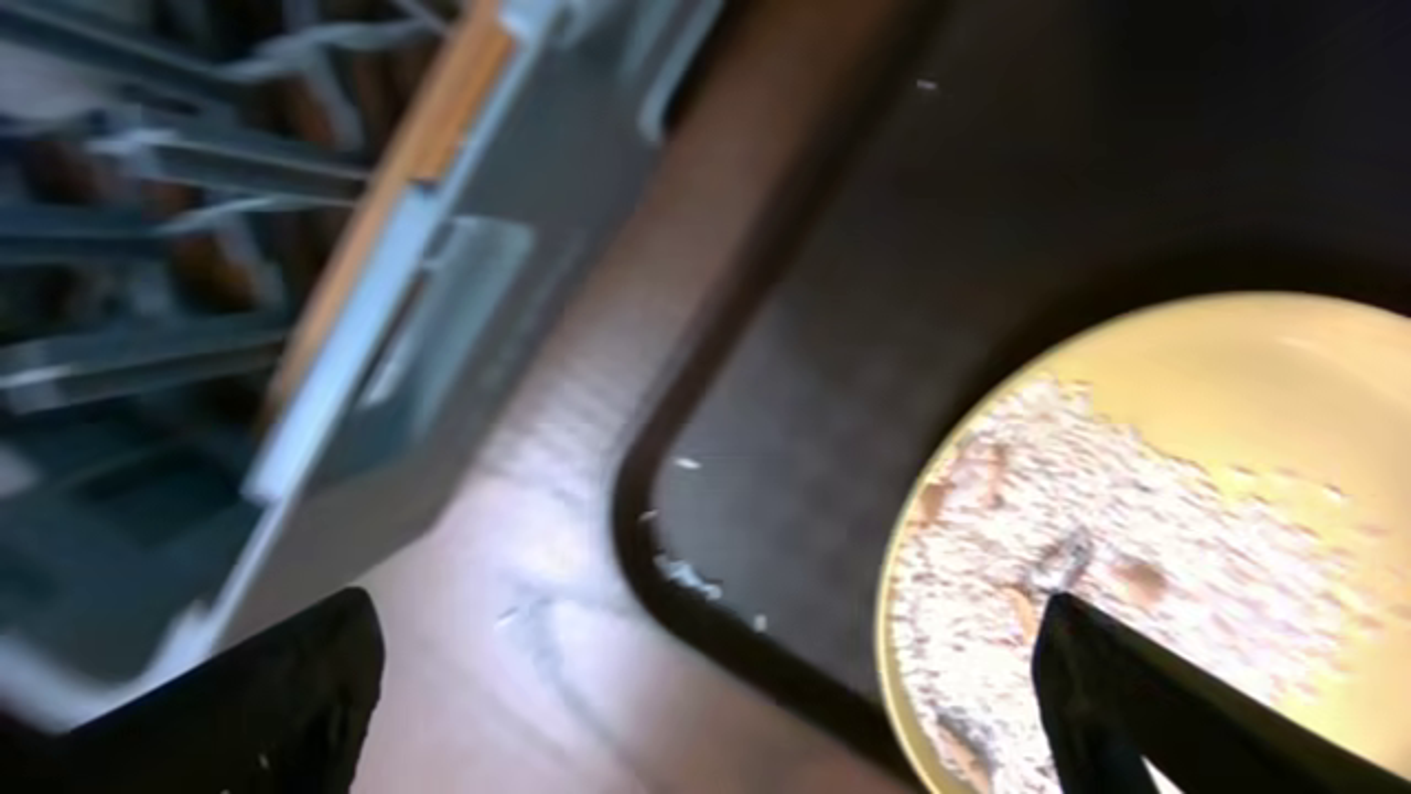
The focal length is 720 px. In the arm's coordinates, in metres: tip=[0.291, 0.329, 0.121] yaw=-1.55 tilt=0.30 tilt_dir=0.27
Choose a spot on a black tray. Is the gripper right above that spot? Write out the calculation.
Black tray: pixel (1129, 153)
Going straight down, the gripper lands at: (732, 449)
Gap right in the picture ≈ 0.109 m
Gap up in the picture ≈ 0.088 m
Picture right, in the arm's axes = (cos(yaw), sin(yaw)) = (cos(-1.55), sin(-1.55)) = (0.021, -1.000)
Picture up, in the arm's axes = (-sin(yaw), cos(yaw)) = (1.000, 0.021)
Move = gap right × picture right + gap up × picture up = 0.109 × (0.021, -1.000) + 0.088 × (1.000, 0.021) = (0.090, -0.107) m
Target = tip + move = (0.291, 0.329) + (0.090, -0.107) = (0.381, 0.222) m
Length of the move = √(0.090² + (-0.107)²) = 0.140 m
Lined up (within 0.02 m)? 0.140 ≥ 0.02, so no
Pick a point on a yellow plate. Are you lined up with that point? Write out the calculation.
Yellow plate: pixel (1257, 378)
Going straight down, the gripper lands at: (732, 449)
Gap right in the picture ≈ 0.146 m
Gap up in the picture ≈ 0.027 m
Picture right, in the arm's axes = (cos(yaw), sin(yaw)) = (cos(-1.55), sin(-1.55)) = (0.021, -1.000)
Picture up, in the arm's axes = (-sin(yaw), cos(yaw)) = (1.000, 0.021)
Move = gap right × picture right + gap up × picture up = 0.146 × (0.021, -1.000) + 0.027 × (1.000, 0.021) = (0.030, -0.145) m
Target = tip + move = (0.291, 0.329) + (0.030, -0.145) = (0.321, 0.184) m
Length of the move = √(0.030² + (-0.145)²) = 0.148 m
Lined up (within 0.02 m)? 0.148 ≥ 0.02, so no
